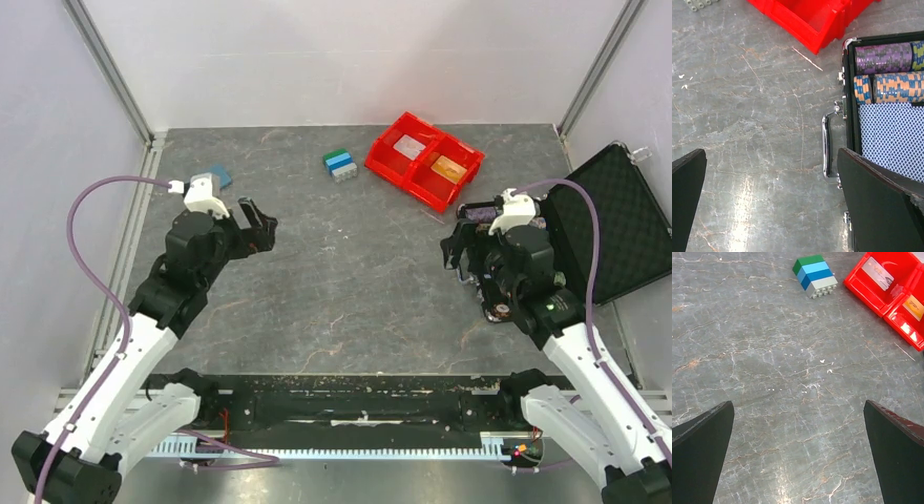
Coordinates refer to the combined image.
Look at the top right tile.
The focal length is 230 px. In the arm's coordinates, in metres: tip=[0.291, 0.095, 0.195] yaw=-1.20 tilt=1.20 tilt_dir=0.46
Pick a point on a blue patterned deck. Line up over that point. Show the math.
Blue patterned deck: at (906, 142)
Going straight down, the gripper lands at: (803, 177)
Error right in the picture ≈ 0.131 m
Error up in the picture ≈ 0.035 m
Picture right, in the arm's axes = (cos(yaw), sin(yaw)) = (cos(-1.20), sin(-1.20)) = (0.362, -0.932)
Picture up, in the arm's axes = (-sin(yaw), cos(yaw)) = (0.932, 0.362)
Move = error right · picture right + error up · picture up = 0.131 · (0.362, -0.932) + 0.035 · (0.932, 0.362) = (0.080, -0.109) m
New position = tip + move = (0.291, 0.095) + (0.080, -0.109) = (0.371, -0.014) m
Length of the move = √(0.080² + (-0.109)²) = 0.135 m
Lined up before the move (within 0.02 m)? 0.135 ≥ 0.02, so no
